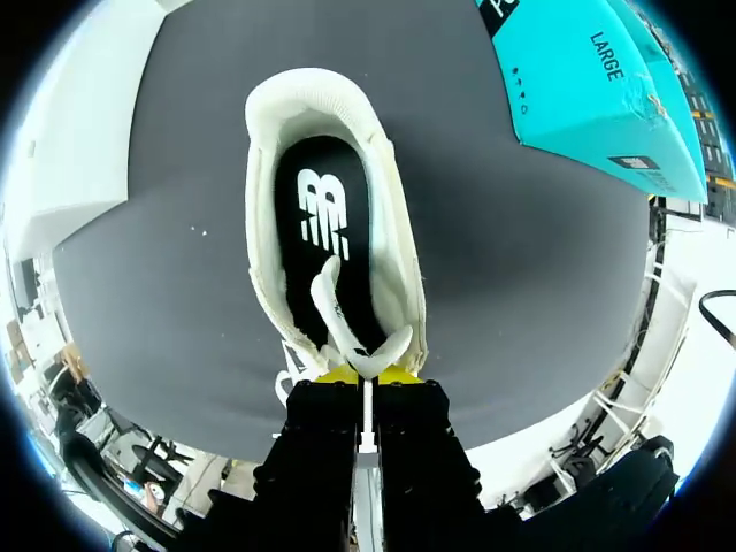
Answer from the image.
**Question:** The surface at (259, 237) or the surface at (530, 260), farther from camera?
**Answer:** Farther: the surface at (530, 260)

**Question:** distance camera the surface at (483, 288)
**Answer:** 20.7 centimetres from the camera.

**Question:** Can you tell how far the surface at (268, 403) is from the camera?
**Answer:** That's 22.5 centimetres.

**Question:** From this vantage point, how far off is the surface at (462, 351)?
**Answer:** Close to 22.3 centimetres.

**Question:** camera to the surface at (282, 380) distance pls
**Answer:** Roughly 21.6 centimetres.

